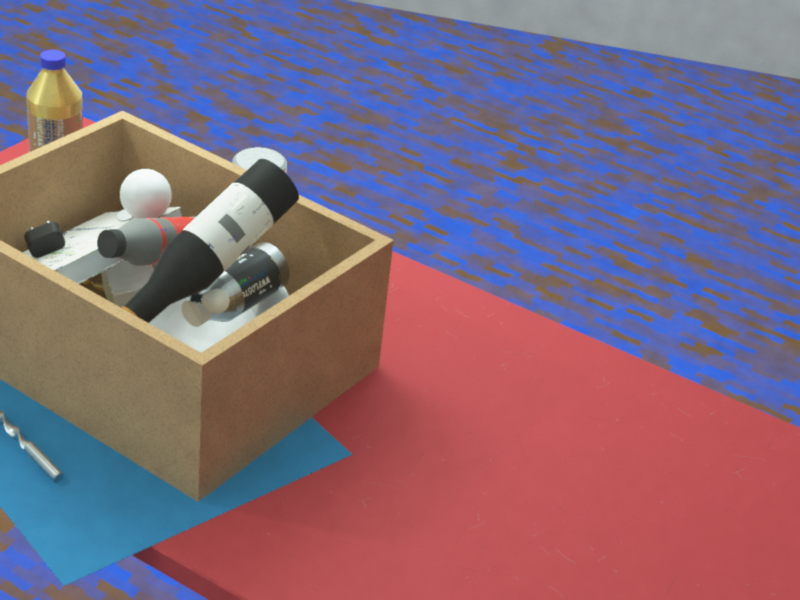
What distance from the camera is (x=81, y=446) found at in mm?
1468

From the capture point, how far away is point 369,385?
5.244 feet

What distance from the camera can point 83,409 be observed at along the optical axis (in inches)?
57.91

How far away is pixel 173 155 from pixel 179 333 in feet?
0.740

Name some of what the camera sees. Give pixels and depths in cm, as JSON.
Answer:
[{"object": "charger", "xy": [44, 239], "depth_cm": 155.8}]

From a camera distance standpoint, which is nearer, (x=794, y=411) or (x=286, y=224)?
(x=286, y=224)

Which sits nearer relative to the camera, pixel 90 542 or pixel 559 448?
pixel 90 542

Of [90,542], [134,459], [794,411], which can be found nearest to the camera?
[90,542]

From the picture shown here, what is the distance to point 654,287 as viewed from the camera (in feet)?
11.588

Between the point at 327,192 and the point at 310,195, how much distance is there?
49 mm

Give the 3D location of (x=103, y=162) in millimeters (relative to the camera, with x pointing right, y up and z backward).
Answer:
(-349, 162, -1695)

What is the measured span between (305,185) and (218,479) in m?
2.382

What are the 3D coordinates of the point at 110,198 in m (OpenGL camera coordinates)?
(-0.349, 0.122, -1.732)

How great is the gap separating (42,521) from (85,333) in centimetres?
18.5

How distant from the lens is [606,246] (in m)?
3.667

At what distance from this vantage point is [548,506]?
146.5 centimetres

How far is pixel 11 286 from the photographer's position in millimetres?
1454

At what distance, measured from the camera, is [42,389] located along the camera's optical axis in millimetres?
1501
